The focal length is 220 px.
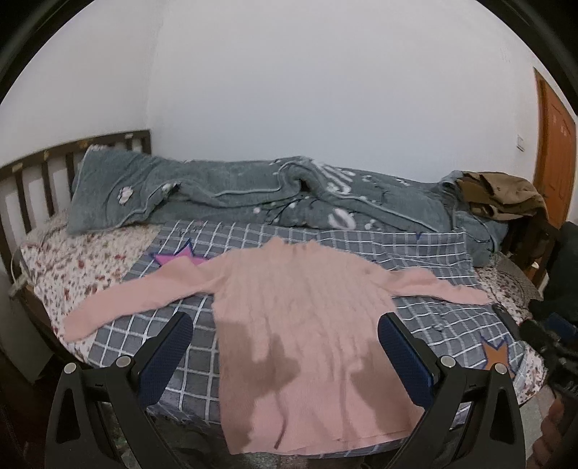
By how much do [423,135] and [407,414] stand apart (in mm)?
1146

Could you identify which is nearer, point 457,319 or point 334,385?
point 334,385

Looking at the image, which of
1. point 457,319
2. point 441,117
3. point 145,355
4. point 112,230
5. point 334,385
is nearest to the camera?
point 145,355

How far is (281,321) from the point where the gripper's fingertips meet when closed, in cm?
24.6

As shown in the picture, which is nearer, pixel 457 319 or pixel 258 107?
pixel 457 319

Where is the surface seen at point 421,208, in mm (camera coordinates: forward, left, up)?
(688, -491, 156)

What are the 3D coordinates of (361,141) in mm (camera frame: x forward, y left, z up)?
(910, -357, 516)

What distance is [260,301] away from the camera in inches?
15.62

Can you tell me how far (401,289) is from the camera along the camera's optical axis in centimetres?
46.3

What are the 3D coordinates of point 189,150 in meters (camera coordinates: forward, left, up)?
(1.013, 0.508, 0.533)

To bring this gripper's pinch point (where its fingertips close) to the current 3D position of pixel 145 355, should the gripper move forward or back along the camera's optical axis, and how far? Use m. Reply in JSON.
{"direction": "back", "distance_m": 0.063}

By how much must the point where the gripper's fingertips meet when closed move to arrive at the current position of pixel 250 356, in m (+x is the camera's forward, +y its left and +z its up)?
(0.173, 0.052, -0.122)

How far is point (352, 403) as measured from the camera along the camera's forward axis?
0.25m

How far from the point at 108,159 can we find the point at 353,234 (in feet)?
2.99

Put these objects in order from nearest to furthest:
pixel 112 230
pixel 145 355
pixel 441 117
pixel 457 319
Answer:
pixel 145 355
pixel 457 319
pixel 112 230
pixel 441 117

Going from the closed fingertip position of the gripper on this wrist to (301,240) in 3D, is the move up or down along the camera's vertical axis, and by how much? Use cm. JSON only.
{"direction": "up", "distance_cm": 6.6}

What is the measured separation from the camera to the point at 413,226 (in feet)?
2.15

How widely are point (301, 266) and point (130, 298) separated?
0.38m

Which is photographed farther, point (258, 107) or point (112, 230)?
point (258, 107)

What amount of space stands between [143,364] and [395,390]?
341 millimetres

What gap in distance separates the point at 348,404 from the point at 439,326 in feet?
0.83

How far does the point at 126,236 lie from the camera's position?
0.58 m

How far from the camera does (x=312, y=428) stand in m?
0.23

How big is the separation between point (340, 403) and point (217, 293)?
285 mm

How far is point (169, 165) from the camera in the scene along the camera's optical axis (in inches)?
28.56

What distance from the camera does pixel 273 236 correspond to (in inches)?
23.59

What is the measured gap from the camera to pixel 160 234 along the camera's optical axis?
0.56 m
